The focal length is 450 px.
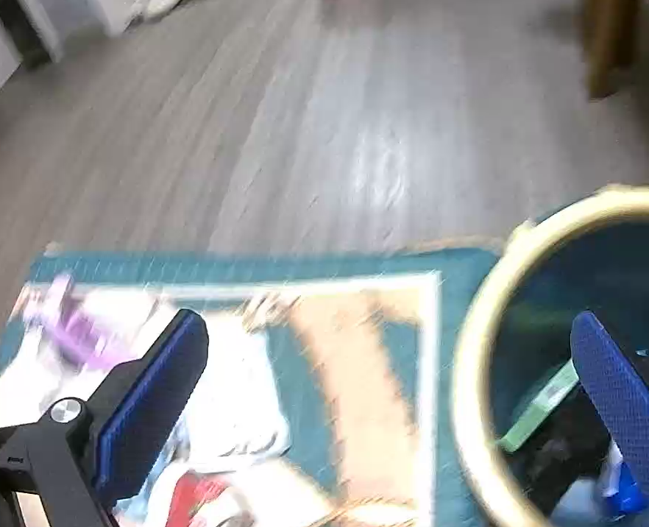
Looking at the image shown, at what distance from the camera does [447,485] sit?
0.766 feet

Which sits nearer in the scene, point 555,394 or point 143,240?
point 555,394

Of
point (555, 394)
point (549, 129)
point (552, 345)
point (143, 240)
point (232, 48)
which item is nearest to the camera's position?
point (555, 394)

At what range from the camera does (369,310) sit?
1.027ft

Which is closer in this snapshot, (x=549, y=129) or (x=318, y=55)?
(x=549, y=129)

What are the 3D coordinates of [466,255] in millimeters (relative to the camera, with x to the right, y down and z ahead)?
(103, -4, 319)

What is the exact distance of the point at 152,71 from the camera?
1.232m

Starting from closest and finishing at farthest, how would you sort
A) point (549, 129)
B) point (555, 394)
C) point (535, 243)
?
point (535, 243)
point (555, 394)
point (549, 129)

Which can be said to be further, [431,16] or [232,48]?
[232,48]

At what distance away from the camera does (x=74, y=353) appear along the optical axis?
12.28 inches

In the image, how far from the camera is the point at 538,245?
10.31 inches

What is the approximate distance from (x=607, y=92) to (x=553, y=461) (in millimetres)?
627

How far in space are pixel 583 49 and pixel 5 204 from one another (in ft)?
5.125

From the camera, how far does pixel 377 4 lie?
3.417ft

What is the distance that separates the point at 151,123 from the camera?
104.0 centimetres

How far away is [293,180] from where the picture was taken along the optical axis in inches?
29.66

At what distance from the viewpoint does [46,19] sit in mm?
1589

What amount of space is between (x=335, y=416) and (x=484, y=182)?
46.4 centimetres

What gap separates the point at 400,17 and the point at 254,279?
2.905 ft

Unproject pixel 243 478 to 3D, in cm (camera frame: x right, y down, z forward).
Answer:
(-5.8, 14.6, 28.0)

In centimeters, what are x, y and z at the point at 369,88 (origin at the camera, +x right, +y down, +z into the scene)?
(8.4, -34.1, 83.5)

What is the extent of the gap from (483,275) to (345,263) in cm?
10.2

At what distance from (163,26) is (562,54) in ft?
4.645
